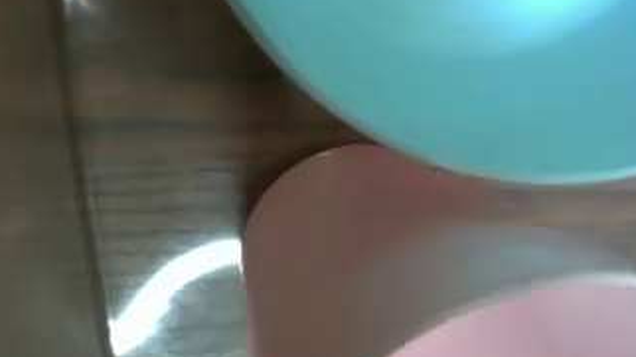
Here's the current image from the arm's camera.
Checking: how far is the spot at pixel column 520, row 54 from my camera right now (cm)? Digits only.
13.0

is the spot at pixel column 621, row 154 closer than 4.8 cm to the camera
no

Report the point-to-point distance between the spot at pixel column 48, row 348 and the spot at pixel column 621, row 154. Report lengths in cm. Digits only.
14.9

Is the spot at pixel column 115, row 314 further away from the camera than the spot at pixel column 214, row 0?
yes

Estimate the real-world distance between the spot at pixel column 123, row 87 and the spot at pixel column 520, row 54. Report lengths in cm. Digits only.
8.7

